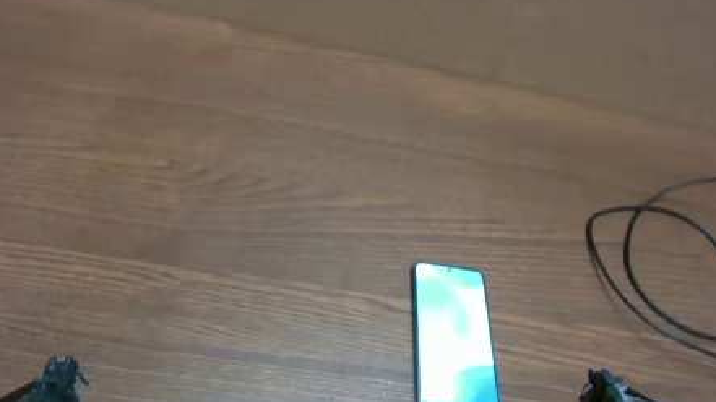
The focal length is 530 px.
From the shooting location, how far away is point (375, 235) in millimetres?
549

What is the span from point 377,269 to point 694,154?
1.823 feet

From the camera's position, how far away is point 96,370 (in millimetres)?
400

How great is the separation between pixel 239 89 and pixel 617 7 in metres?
0.49

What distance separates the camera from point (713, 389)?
0.54 meters

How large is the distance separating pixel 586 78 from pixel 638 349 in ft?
1.30

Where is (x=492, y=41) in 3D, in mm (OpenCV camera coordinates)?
(180, -214, 722)

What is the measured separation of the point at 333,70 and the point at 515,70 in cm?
26.2

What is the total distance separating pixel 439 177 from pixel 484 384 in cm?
24.7

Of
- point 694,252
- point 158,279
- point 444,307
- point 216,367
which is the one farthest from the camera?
point 694,252

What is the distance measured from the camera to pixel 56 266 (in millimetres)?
440

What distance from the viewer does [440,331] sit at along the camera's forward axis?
491mm

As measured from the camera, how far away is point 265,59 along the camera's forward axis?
67.3 centimetres

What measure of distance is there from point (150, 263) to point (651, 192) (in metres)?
0.63

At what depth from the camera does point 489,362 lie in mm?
485

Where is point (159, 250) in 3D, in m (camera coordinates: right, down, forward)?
(-0.182, 0.045, 0.474)

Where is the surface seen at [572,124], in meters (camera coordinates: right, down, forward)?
(0.301, -0.108, 0.757)

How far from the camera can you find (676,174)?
0.75m

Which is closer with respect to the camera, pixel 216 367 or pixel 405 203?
pixel 216 367

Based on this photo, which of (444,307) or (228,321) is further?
(444,307)

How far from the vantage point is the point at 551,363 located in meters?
0.51

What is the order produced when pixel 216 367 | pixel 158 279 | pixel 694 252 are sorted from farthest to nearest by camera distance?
1. pixel 694 252
2. pixel 158 279
3. pixel 216 367

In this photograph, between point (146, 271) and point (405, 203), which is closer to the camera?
point (146, 271)
